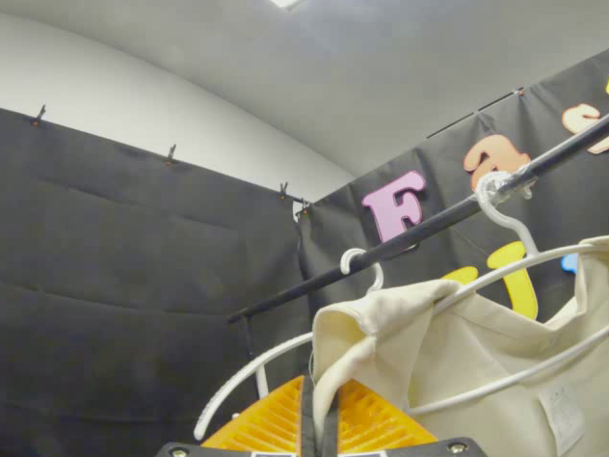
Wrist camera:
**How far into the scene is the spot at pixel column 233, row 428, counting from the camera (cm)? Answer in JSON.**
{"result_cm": 8.5}

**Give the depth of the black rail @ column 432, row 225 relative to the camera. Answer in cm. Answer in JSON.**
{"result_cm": 28.6}

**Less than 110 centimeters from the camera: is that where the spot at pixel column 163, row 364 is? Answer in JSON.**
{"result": true}

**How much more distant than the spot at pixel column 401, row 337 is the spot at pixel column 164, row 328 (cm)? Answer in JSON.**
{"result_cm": 66.0}

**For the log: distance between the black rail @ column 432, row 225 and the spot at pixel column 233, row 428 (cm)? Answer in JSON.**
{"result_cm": 26.5}

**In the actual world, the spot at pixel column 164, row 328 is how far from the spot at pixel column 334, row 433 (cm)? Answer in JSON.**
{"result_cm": 88.0}

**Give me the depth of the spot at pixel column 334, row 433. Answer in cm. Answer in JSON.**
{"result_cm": 8.9}

